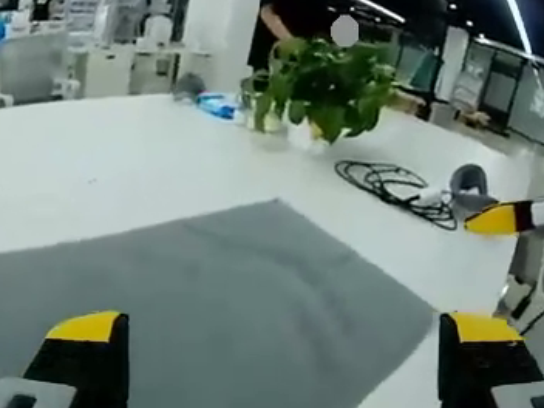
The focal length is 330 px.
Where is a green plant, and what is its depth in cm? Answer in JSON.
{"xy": [320, 82], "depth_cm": 73.0}
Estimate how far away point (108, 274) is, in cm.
32.2
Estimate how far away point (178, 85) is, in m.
1.050
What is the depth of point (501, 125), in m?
5.303
